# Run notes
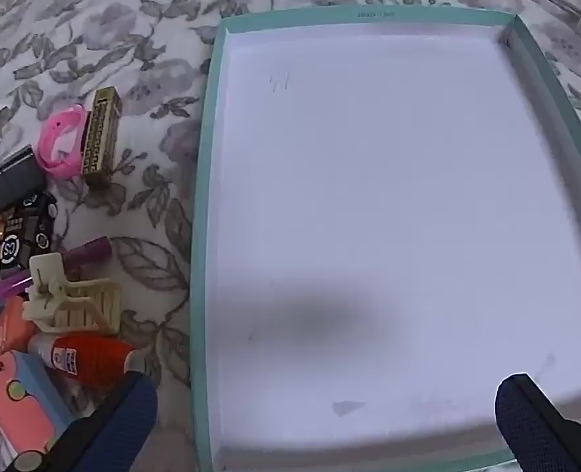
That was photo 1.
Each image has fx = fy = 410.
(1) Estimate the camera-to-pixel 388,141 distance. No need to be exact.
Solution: 24 centimeters
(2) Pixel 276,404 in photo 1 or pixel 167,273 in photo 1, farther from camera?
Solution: pixel 167,273 in photo 1
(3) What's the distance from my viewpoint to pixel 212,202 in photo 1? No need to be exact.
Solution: 22 centimeters
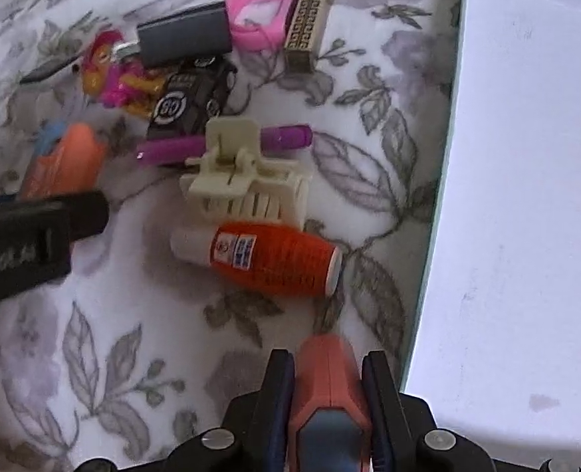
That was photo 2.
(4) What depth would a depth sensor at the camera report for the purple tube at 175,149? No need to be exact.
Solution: 17 centimeters
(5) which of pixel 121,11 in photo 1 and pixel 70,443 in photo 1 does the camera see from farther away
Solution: pixel 121,11 in photo 1
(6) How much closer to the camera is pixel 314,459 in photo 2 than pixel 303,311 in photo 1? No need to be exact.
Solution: 11 centimeters
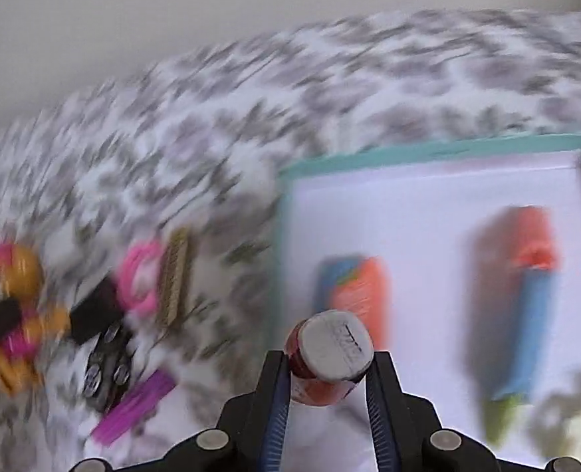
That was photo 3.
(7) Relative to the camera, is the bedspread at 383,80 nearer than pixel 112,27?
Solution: yes
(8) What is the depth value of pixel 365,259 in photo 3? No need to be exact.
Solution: 24 centimeters
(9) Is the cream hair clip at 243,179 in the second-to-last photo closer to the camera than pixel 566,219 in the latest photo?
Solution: yes
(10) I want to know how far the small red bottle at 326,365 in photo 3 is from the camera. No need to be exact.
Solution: 11 centimeters
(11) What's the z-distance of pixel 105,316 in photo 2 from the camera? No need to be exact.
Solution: 19 centimeters
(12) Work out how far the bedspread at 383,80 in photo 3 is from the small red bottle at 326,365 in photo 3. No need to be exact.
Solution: 32 centimeters
